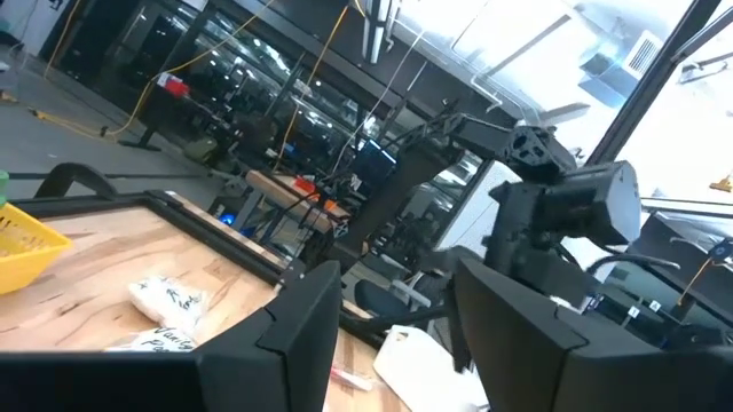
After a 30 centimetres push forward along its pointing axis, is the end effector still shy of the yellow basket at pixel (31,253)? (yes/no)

no

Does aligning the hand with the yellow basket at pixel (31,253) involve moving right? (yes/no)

no

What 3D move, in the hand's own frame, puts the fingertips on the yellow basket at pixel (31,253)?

31.1 centimetres to the left / 9.2 centimetres down / 19.6 centimetres forward

